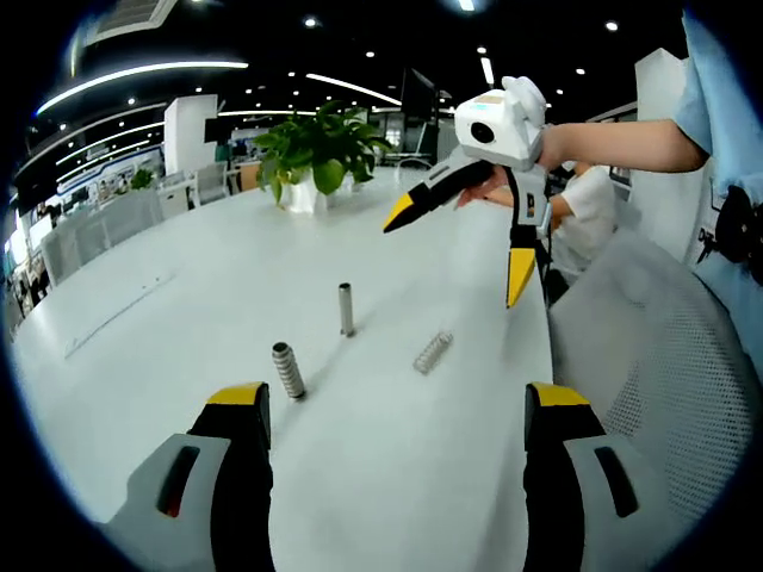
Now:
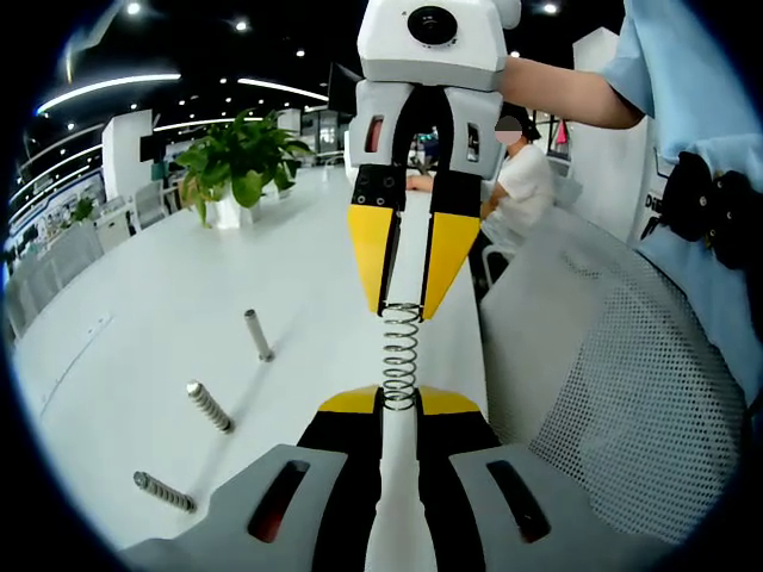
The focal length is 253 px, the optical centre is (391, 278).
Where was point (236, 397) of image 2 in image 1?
[313, 367]
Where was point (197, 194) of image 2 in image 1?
[272, 177]
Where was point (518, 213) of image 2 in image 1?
[579, 234]
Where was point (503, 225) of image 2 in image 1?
[565, 245]
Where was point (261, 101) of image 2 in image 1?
[329, 98]
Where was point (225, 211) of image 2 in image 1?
[301, 195]
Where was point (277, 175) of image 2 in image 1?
[355, 168]
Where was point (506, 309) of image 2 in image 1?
[571, 319]
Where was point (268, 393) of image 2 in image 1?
[349, 367]
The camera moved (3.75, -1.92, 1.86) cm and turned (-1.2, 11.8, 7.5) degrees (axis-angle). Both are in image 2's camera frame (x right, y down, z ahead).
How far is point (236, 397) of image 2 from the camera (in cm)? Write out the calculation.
Same point in image 1: (313, 367)
Lens distortion: too large to triangulate
Depth by eye ~ 17.8 cm
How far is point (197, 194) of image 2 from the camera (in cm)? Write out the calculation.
Same point in image 1: (272, 177)
Lens distortion: too large to triangulate
Depth by eye ~ 48.6 cm
